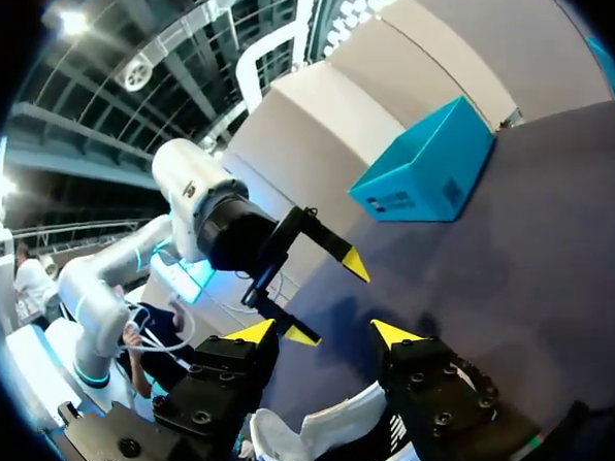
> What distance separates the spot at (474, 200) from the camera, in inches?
12.7 in.
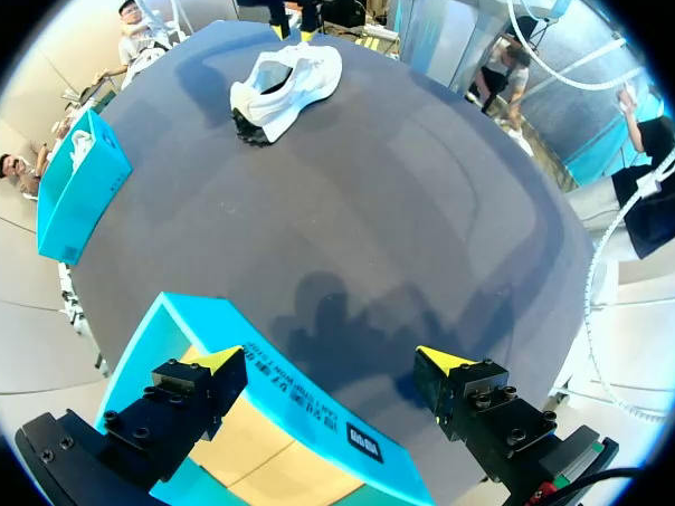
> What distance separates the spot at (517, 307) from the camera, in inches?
12.3 in.
